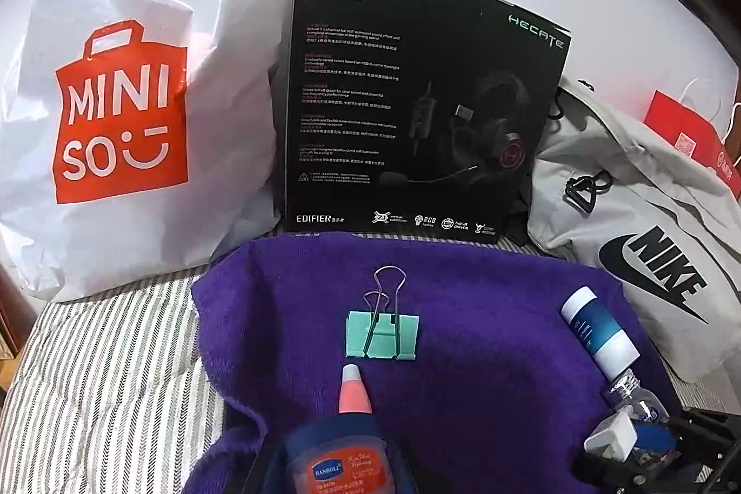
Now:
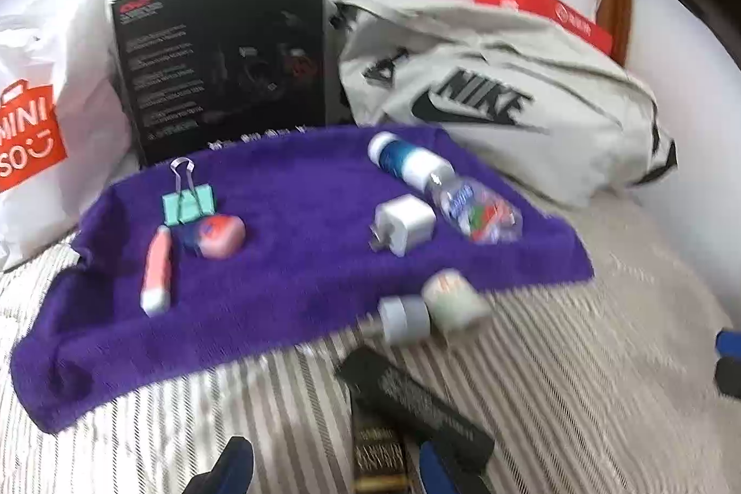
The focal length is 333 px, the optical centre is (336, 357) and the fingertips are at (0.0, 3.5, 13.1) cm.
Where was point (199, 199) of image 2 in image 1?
[400, 332]
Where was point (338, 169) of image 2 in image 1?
[527, 316]
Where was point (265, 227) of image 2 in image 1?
[468, 394]
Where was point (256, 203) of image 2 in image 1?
[452, 346]
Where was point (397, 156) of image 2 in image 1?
[595, 325]
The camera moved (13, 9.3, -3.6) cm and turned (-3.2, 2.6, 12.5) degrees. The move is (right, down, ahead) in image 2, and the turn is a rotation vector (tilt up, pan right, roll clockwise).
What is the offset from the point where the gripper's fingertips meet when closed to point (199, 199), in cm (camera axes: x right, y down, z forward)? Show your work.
In image 1: (400, 332)
Lens distortion: too large to triangulate
Depth ≈ 22.6 cm
Right of the camera ≈ -10.9 cm
Down from the camera ≈ -12.6 cm
Offset = (right, down, depth) - fingertips = (-10.9, -12.6, 22.6) - (0.0, 3.5, 13.1) = (-10.9, -16.1, 9.5) cm
Would closing now pinch that exact spot? no
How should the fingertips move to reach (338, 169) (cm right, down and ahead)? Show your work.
In image 1: (527, 316)
Lens distortion: too large to triangulate
Depth ≈ 27.0 cm
Right of the camera ≈ 0.1 cm
Down from the camera ≈ -17.2 cm
Offset = (right, down, depth) - fingertips = (0.1, -17.2, 27.0) - (0.0, 3.5, 13.1) = (0.1, -20.7, 13.9) cm
Would closing now pinch that exact spot? no
